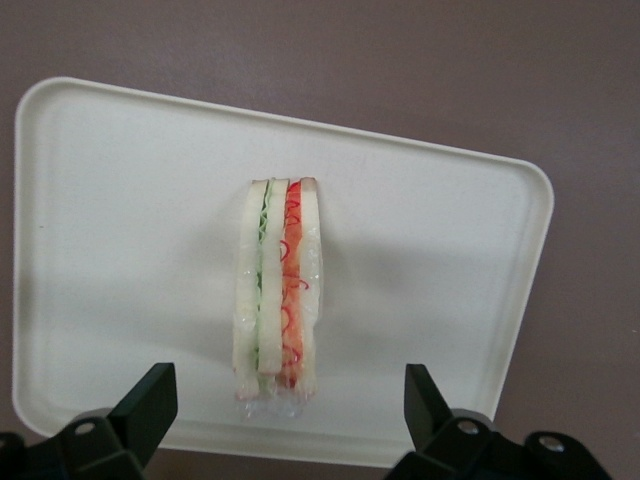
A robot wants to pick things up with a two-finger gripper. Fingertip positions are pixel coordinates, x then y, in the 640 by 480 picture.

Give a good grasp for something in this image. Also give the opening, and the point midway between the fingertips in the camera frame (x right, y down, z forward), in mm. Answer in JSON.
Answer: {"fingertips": [[219, 288], [338, 289]], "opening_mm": 71, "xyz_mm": [-26, 26, 234]}

